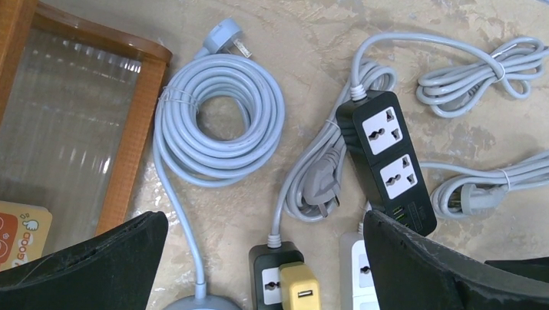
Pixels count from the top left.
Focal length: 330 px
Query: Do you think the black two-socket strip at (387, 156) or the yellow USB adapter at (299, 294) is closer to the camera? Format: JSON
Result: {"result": "yellow USB adapter"}
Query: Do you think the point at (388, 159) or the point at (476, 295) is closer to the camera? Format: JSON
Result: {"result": "point at (476, 295)"}
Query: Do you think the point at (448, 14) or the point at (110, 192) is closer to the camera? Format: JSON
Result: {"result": "point at (110, 192)"}
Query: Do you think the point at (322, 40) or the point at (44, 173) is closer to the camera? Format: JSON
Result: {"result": "point at (44, 173)"}
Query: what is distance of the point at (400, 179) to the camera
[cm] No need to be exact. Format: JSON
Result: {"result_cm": 31}
